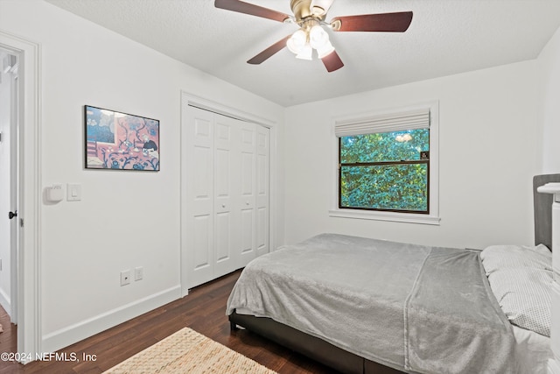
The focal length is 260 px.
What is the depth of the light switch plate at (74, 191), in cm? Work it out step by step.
Edge pixels: (73, 183), (73, 201)
Physical size ≈ 13.3 cm
Size in pixels = 201 - 183 = 18 px
Depth = focal length × physical size / size in pixels = 260 × 13.3 / 18 = 192.1 cm
